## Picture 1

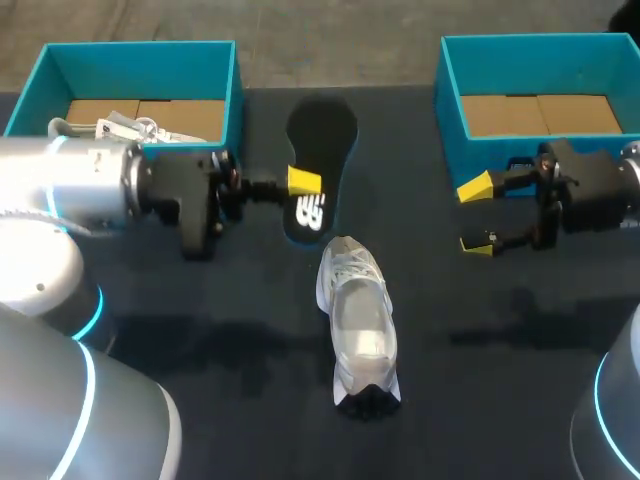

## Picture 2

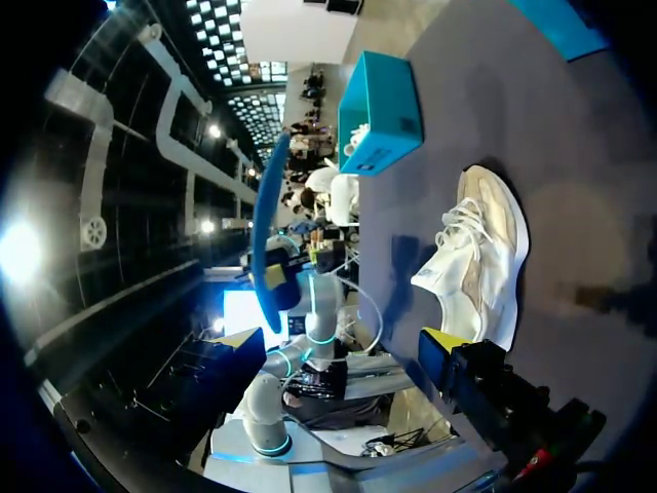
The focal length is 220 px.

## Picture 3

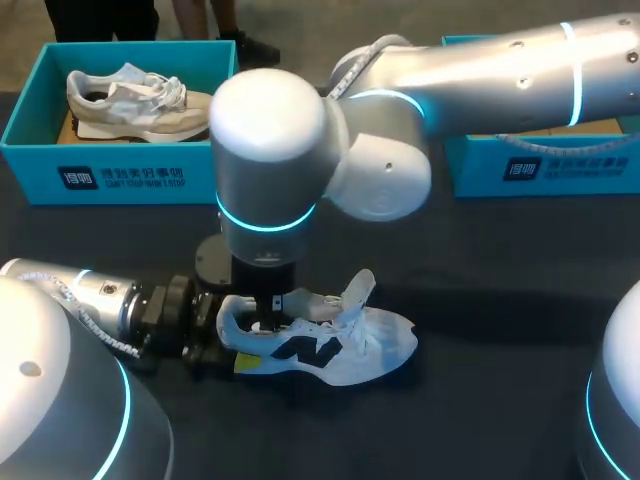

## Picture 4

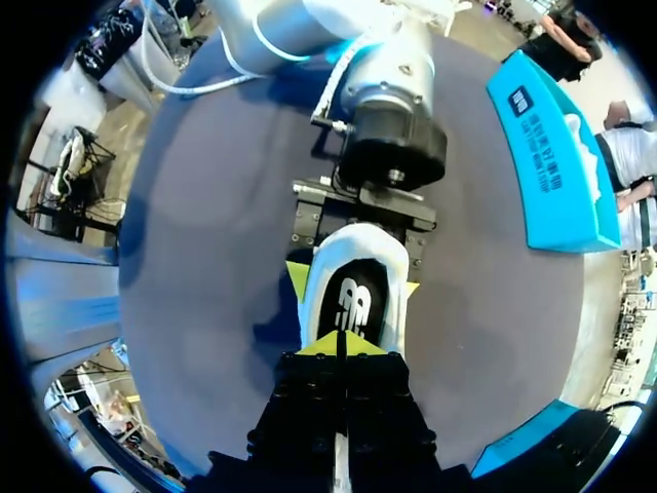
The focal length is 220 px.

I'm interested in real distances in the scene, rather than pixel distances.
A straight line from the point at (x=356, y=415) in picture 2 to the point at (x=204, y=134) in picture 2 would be 780cm long.
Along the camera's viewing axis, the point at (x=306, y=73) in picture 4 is 25cm out.
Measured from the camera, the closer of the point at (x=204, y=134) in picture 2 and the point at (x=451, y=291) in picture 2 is the point at (x=451, y=291) in picture 2.
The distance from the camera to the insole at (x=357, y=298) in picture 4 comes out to 17cm.
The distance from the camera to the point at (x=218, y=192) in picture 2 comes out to 620cm.
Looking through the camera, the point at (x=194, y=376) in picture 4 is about 19cm away.
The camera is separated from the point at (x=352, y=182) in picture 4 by 18cm.
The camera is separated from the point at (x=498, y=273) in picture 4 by 25cm.
